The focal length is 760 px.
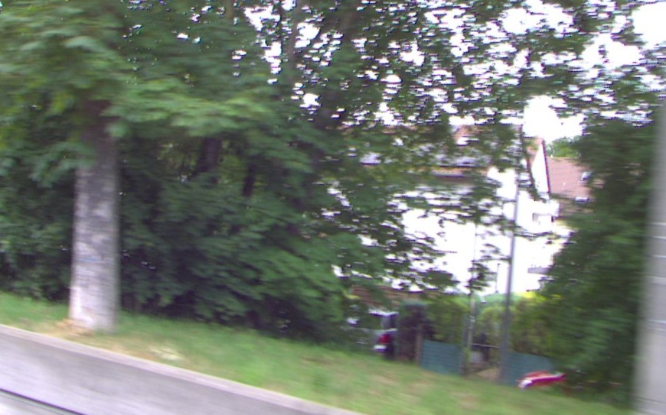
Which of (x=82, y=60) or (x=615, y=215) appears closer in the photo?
(x=82, y=60)

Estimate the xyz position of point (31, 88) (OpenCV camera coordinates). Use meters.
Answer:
(-2.29, -0.87, 5.61)

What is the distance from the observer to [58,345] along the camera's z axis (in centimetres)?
637

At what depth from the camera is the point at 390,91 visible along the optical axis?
47.8ft

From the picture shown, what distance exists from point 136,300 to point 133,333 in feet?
11.7

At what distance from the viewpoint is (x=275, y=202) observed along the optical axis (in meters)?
9.86

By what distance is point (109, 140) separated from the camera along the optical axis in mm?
6750

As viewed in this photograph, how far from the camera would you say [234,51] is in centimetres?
624

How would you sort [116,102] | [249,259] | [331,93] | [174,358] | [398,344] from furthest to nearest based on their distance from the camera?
1. [398,344]
2. [331,93]
3. [249,259]
4. [174,358]
5. [116,102]

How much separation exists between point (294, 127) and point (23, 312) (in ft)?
14.5

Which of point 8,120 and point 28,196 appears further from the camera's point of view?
point 28,196

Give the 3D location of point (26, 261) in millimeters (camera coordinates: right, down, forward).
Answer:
(-3931, 667, 9359)

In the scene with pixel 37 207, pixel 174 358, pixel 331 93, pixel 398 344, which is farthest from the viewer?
pixel 398 344

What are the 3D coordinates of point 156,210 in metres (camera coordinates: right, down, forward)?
(-2.32, 0.04, 9.70)

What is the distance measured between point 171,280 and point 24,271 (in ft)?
6.18

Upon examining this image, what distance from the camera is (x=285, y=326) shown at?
12.5 m

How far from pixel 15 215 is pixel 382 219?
4.87 meters

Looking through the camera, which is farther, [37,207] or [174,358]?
[37,207]

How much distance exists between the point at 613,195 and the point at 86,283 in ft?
19.7

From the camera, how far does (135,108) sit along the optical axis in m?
5.41

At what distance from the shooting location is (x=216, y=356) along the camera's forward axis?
6639 millimetres

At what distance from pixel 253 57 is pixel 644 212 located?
4.63 m

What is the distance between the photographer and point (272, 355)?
6.94 meters
